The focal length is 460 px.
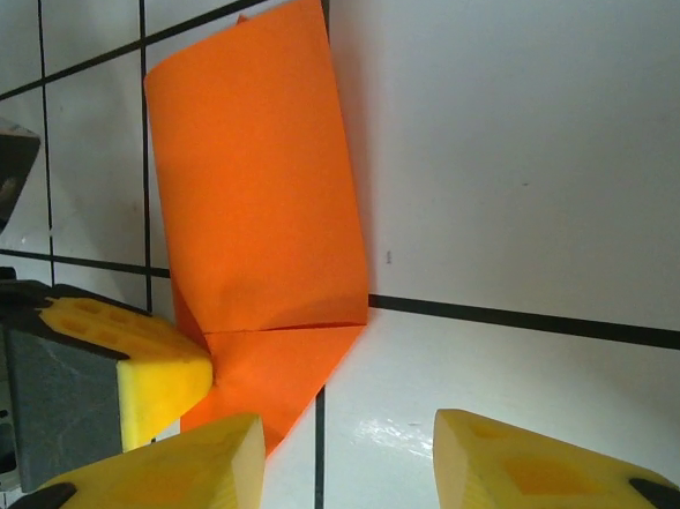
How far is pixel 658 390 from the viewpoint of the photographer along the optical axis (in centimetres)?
9.7

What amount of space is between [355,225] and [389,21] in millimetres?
59

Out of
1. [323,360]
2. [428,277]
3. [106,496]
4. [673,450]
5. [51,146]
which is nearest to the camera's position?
[106,496]

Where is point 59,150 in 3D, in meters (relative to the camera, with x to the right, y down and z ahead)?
(-0.155, -0.057, 0.250)

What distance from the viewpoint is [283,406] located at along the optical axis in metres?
0.159

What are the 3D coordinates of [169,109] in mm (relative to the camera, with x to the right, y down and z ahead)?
(-67, -57, 180)

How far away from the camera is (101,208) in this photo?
22.7 cm

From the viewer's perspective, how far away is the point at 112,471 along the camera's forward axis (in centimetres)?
6.7

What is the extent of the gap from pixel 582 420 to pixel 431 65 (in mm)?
97

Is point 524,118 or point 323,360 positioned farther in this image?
point 323,360

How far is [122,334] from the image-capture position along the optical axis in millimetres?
166

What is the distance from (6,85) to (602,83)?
33.3cm

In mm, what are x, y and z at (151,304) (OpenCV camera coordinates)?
(-86, 23, 207)

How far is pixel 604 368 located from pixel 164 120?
17.2 centimetres

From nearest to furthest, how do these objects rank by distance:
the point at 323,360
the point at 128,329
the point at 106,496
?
the point at 106,496 → the point at 323,360 → the point at 128,329

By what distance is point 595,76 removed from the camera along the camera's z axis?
0.101 metres

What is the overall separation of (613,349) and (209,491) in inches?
3.54

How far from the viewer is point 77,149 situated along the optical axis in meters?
0.238

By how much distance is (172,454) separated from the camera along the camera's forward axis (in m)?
0.071

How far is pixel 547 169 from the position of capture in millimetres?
108

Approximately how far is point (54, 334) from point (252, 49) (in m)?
0.115

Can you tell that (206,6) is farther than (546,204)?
Yes

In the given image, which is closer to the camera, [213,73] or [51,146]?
[213,73]
